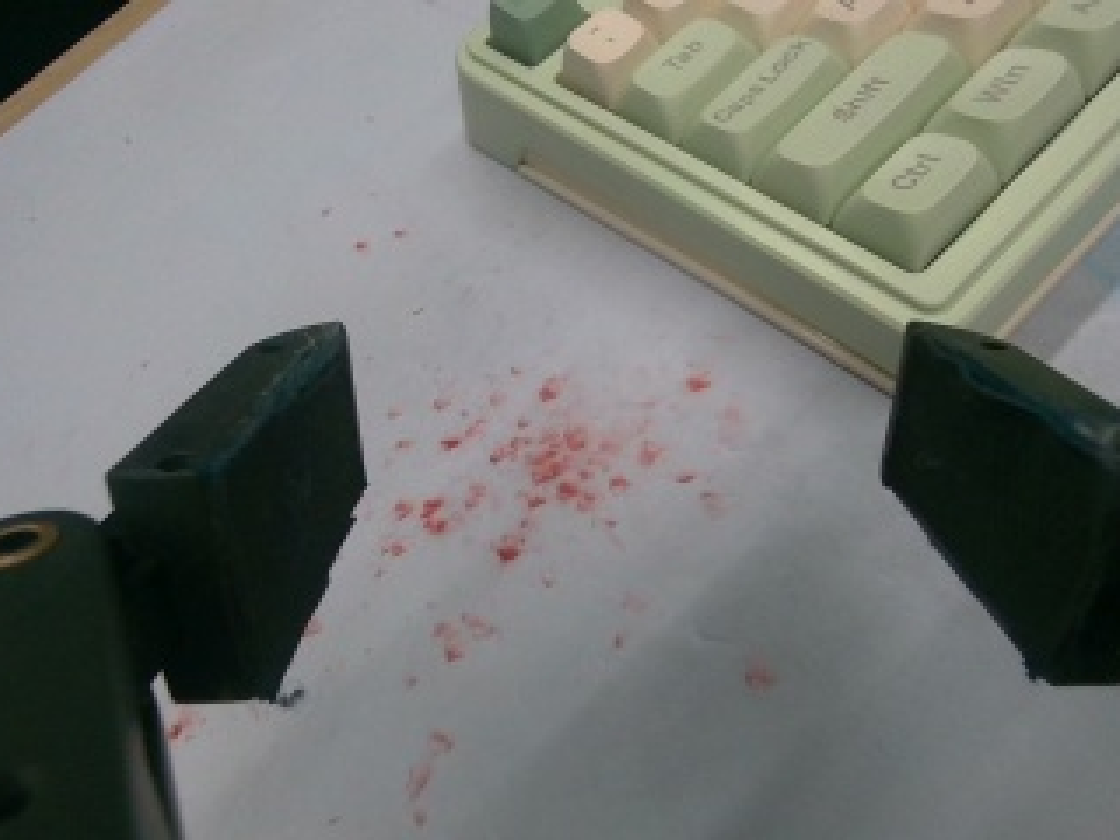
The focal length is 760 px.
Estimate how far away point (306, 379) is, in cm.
9.1
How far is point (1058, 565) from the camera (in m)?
0.077
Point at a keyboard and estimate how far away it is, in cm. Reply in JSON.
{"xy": [876, 159], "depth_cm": 13.4}
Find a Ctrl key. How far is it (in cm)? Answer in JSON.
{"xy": [908, 215], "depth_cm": 12.3}
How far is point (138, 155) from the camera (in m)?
0.279
